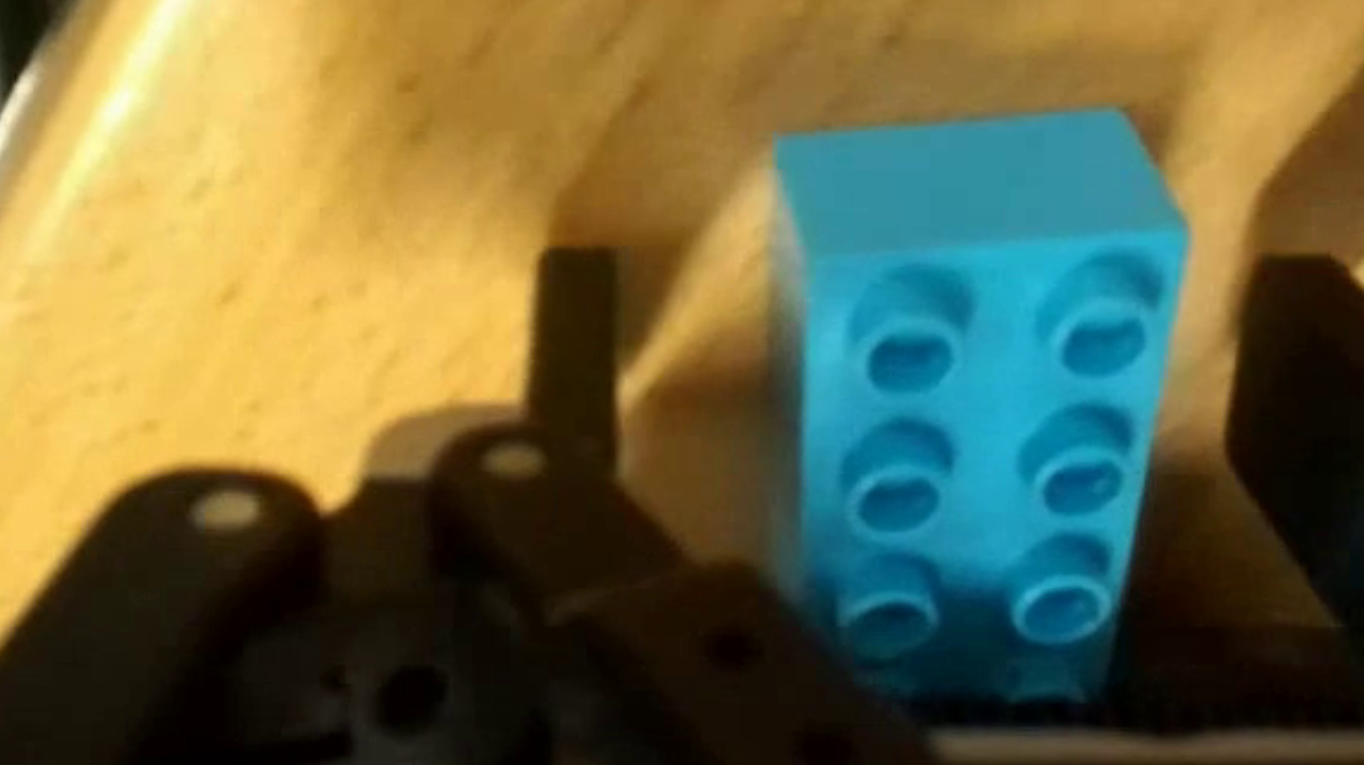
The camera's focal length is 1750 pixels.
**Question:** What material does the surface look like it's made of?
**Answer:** Wood

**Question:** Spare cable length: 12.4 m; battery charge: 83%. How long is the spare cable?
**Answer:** The spare cable is 12.4 m long.

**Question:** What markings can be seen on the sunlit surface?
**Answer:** It has small darker flecks scattered across it.

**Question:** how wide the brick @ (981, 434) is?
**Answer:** The real-world width of the brick @ (981, 434) is close to 3.2 cm.

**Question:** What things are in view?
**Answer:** A blue toy brick and the dark jaws of a gripper are in view on a sunlit surface.

